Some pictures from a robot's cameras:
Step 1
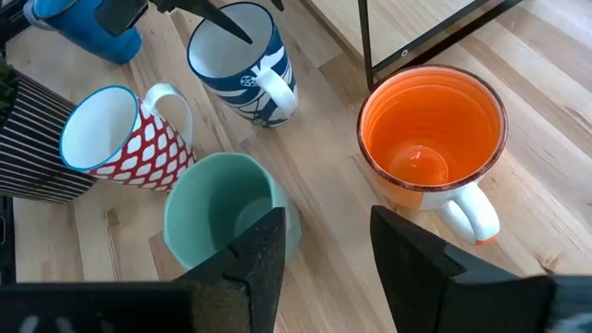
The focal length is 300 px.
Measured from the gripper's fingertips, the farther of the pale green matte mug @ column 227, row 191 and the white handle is the pale green matte mug.
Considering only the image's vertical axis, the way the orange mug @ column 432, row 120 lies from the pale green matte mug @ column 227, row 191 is up.
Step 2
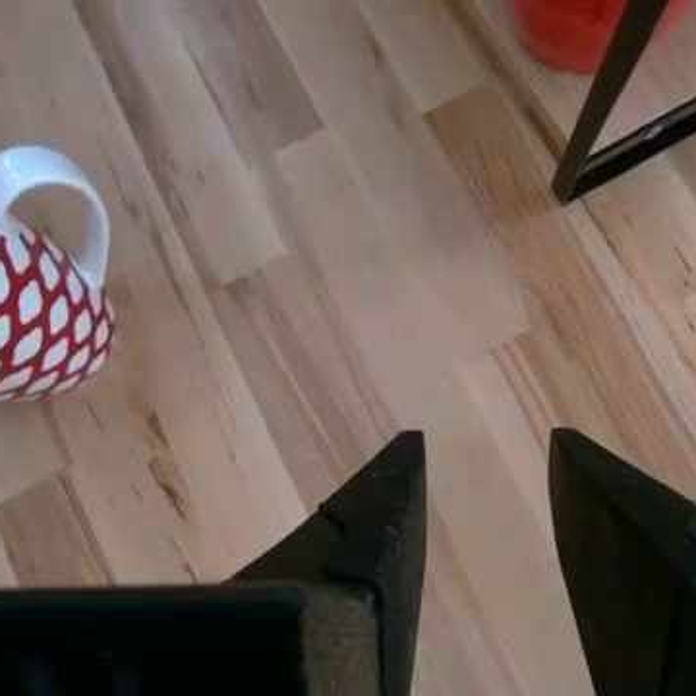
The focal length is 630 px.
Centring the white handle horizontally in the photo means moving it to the right.
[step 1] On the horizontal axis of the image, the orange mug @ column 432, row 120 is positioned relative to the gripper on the right.
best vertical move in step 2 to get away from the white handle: down
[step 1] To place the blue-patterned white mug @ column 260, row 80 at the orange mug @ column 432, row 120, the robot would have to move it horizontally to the right in the image.
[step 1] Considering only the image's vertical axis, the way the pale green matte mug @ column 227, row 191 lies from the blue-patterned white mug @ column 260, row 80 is down.
